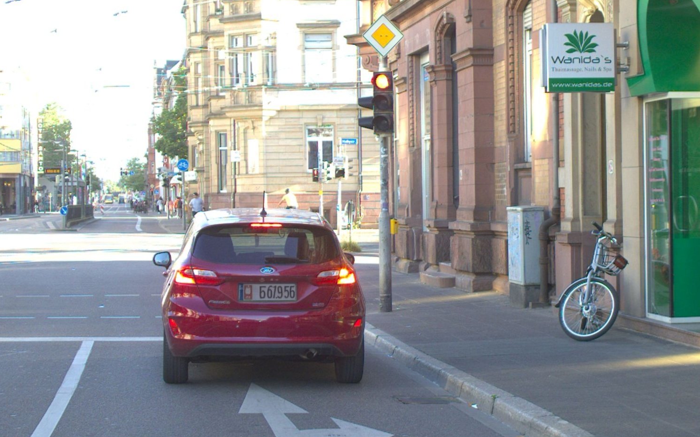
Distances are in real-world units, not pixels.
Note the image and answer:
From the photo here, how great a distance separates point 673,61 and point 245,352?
17.9 feet

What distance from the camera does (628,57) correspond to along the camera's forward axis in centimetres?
1675

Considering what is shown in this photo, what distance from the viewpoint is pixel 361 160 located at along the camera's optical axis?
204 feet

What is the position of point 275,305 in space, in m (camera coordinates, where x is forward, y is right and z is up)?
(13.03, -0.60, -0.70)

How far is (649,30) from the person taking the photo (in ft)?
53.6

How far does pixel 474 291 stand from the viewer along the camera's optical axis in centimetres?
2372

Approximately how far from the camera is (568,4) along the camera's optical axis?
65.6ft

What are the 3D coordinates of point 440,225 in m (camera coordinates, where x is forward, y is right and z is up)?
(28.96, 1.63, -0.12)

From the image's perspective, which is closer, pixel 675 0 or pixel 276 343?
pixel 276 343

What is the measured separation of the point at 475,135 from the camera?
80.2 ft

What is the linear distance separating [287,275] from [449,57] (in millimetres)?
13897

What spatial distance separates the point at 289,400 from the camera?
41.0 feet

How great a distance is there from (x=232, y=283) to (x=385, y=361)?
9.90 ft

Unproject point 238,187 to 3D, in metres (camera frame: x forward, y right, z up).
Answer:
(78.51, -5.44, 1.52)

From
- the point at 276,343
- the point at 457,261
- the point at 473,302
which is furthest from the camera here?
the point at 457,261

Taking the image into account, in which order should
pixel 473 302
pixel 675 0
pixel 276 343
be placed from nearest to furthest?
pixel 276 343, pixel 675 0, pixel 473 302

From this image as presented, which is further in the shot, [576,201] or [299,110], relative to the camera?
[299,110]

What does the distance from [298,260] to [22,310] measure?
959 cm

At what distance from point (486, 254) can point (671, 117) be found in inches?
287

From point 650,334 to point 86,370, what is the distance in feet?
18.9

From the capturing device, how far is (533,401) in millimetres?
11559

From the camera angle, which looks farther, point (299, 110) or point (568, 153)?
point (299, 110)

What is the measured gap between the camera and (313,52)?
235ft
